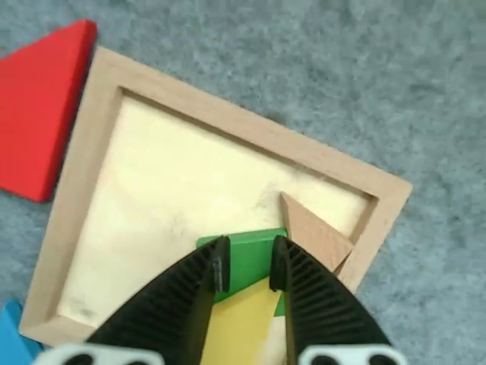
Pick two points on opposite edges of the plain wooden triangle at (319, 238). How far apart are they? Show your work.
True size ≈ 3.1 cm
Edge pixels: (281, 208), (344, 259)
Size in the image = √((344 - 281)² + (259 - 208)²) = 81 px
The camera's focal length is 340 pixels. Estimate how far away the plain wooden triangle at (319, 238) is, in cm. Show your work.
Distance = focal length × true size / size in the image = 340 × 3.1 / 81 = 13.0 cm
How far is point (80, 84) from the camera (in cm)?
12.4
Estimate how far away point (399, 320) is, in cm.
14.9
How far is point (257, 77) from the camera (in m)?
0.13
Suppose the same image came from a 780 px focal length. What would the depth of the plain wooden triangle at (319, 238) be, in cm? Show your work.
Distance = focal length × true size / size in the image = 780 × 3.1 / 81 = 29.9 cm
